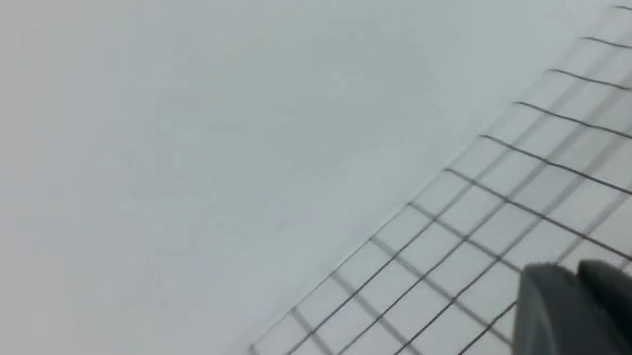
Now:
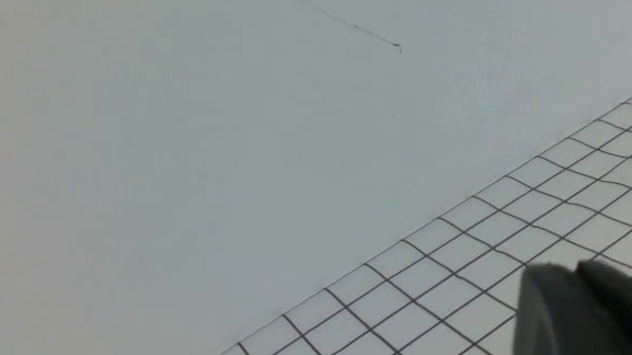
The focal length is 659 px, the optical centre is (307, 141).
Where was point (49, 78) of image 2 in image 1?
[82, 60]
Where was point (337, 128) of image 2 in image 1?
[403, 45]
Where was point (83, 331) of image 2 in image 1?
[183, 303]
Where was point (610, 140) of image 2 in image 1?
out of view
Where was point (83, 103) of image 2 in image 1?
[124, 79]
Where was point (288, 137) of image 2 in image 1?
[350, 67]
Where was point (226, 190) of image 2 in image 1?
[295, 136]
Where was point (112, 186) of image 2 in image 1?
[175, 157]
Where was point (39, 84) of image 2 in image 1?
[74, 69]
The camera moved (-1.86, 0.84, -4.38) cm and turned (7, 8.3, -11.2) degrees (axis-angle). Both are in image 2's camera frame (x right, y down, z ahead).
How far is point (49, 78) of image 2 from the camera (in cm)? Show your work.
In image 1: (82, 60)
Lens distortion: small
Without the rotation = (82, 60) rotated by (-7, -8.3, 11.2) degrees = (-13, 84)
Shift in x = -13 − 49 = -62 px
Pixels from centre = -13 − 307 = -320 px
Depth = (focal length × move right − pixels from centre × move ahead) ÷ shift = (659 × (-1.86) − (-320) × (-4.38)) ÷ (-62) = (-1225.74 − 1401.6) ÷ (-62) = -2627.34 ÷ (-62) = 42.4 cm
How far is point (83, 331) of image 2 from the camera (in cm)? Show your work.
In image 1: (183, 303)
Lens distortion: small
Without the rotation = (183, 303) rotated by (-7, -8.3, 11.2) degrees = (34, 361)
Shift in x = 34 − 83 = -49 px
Pixels from centre = 34 − 307 = -273 px
Depth = (focal length × move right − pixels from centre × move ahead) ÷ shift = (659 × (-1.86) − (-273) × (-4.38)) ÷ (-49) = (-1225.74 − 1195.74) ÷ (-49) = -2421.48 ÷ (-49) = 49.4 cm
